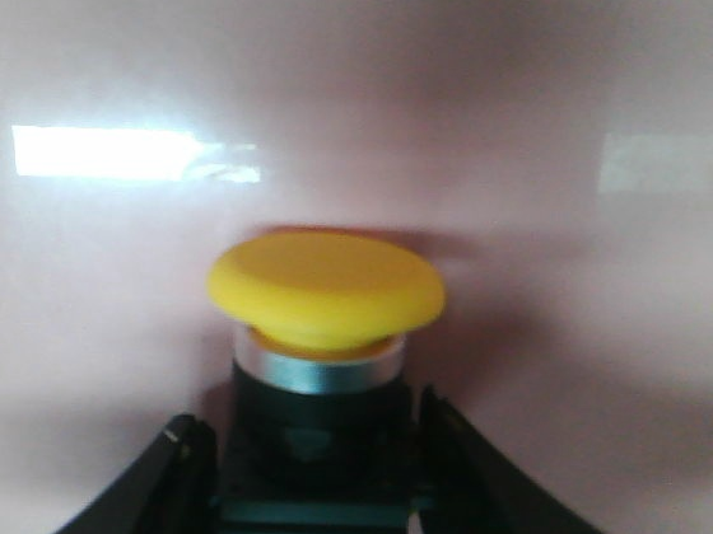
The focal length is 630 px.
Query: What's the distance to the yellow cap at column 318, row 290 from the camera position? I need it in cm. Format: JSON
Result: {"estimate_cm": 9.5}
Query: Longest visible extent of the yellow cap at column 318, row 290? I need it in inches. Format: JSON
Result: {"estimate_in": 1.5}
